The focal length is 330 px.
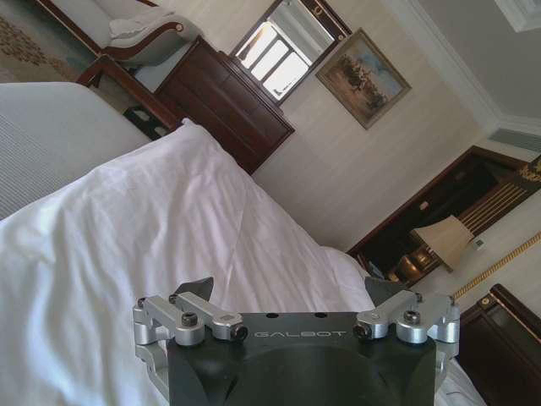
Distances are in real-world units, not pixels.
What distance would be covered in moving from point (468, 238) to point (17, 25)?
3.672m

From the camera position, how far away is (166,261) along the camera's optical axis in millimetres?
708

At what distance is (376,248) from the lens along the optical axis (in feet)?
12.744

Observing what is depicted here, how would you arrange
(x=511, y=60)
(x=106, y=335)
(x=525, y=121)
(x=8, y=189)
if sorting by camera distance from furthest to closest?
1. (x=525, y=121)
2. (x=511, y=60)
3. (x=8, y=189)
4. (x=106, y=335)

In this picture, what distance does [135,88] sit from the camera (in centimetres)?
155.2

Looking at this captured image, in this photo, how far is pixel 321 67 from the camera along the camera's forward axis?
334.1 cm

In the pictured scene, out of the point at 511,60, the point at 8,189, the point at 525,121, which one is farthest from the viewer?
the point at 525,121

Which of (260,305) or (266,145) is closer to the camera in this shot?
(260,305)

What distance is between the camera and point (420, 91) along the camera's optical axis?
3439 mm

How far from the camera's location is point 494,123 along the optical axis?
351.4 cm

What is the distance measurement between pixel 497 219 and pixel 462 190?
3.265 feet

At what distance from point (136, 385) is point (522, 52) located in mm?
3251

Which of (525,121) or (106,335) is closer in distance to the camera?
(106,335)

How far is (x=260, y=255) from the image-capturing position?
111.0 centimetres

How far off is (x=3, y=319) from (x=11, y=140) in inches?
26.80

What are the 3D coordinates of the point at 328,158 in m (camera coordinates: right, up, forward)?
(0.624, 0.537, 3.676)

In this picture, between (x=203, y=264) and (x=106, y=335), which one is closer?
(x=106, y=335)

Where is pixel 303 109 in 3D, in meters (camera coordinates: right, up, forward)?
(0.336, 1.026, 3.492)

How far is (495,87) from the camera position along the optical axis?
317.4cm

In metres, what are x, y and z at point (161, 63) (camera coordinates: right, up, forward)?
(-1.039, 1.364, 3.130)

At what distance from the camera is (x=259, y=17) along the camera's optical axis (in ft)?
10.392

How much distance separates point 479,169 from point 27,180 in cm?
392.3

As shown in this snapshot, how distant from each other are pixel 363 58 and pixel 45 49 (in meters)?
2.752
